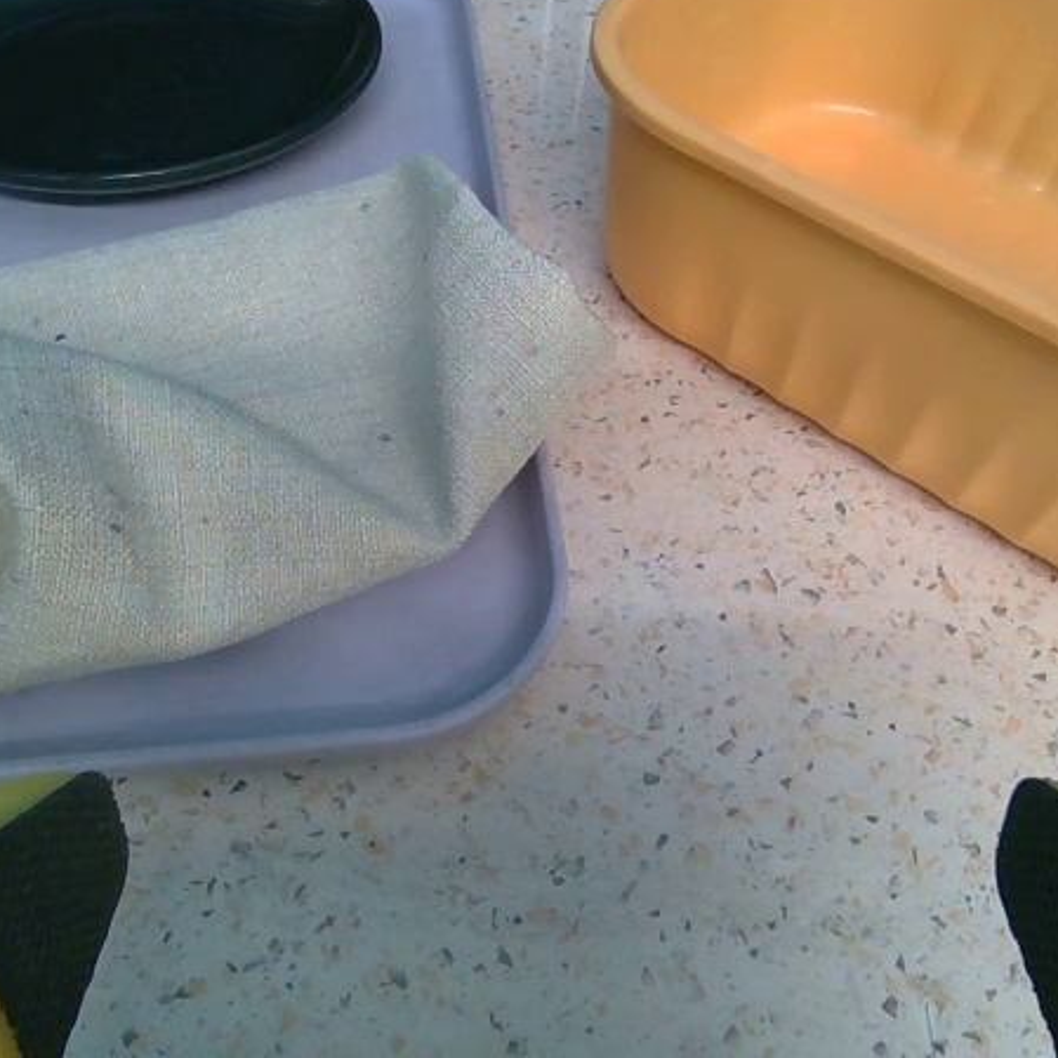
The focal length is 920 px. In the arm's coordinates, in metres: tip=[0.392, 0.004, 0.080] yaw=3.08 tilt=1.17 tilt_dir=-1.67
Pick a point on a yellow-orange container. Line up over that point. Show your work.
Yellow-orange container: pixel (971, 234)
Where the gripper would land: (518, 980)
Error right in the image ≈ 0.124 m
Error up in the image ≈ 0.196 m
Image right, in the arm's axes = (cos(yaw), sin(yaw)) = (cos(3.08), sin(3.08)) = (-0.998, 0.062)
Image up, in the arm's axes = (-sin(yaw), cos(yaw)) = (-0.062, -0.998)
Move = error right × image right + error up × image up = 0.124 × (-0.998, 0.062) + 0.196 × (-0.062, -0.998) = (-0.136, -0.188) m
New position = tip + move = (0.392, 0.004) + (-0.136, -0.188) = (0.256, -0.184) m
Distance to move = √((-0.136)² + (-0.188)²) = 0.232 m
Lined up before the move (within 0.02 m)? 0.232 ≥ 0.02, so no
